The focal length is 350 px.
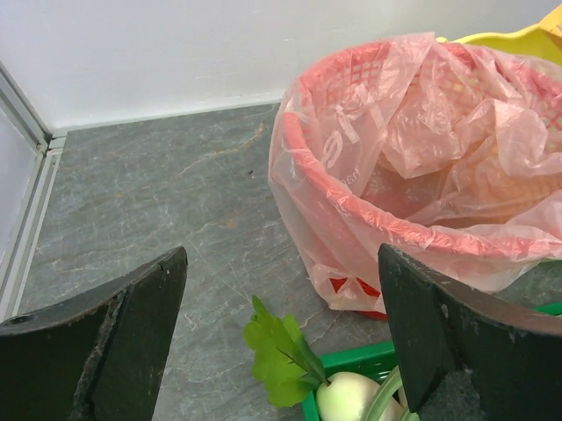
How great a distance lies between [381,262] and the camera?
0.14 meters

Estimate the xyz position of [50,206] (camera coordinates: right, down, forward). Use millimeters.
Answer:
(-344, -7, 497)

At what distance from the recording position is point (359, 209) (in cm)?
21.2

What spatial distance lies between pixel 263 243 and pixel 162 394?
205 mm

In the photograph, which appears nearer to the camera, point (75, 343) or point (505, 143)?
point (75, 343)

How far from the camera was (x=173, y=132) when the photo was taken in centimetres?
59.9

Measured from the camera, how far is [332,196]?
0.721 ft

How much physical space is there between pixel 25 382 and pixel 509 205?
0.33 m

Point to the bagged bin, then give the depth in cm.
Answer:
[421,132], 34.2 cm

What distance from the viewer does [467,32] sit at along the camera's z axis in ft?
2.18

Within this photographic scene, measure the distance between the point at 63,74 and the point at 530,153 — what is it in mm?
657

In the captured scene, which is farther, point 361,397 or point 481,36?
point 481,36

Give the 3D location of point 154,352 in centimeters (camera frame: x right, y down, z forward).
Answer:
(-4.4, 4.7, 11.4)

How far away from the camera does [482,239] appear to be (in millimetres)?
195

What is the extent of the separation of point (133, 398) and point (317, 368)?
21.9 centimetres

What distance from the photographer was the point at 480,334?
2.71 inches

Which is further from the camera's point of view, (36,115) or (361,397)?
(36,115)

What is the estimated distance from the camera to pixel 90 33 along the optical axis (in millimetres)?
524
